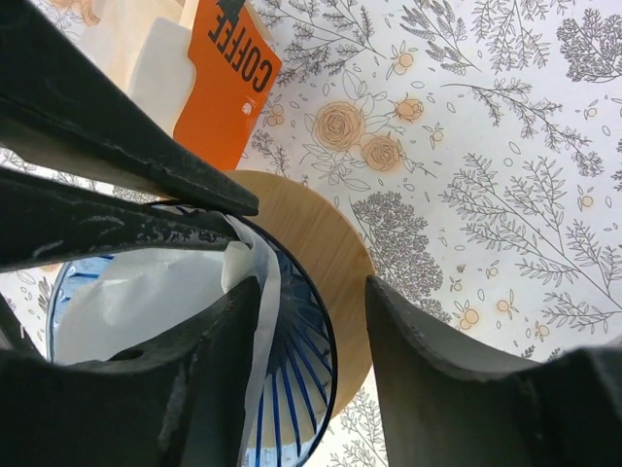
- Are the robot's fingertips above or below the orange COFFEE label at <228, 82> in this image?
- Below.
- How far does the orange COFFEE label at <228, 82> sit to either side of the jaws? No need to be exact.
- 6 cm left.
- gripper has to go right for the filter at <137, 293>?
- No.
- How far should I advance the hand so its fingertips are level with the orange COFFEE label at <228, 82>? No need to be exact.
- 17 cm.
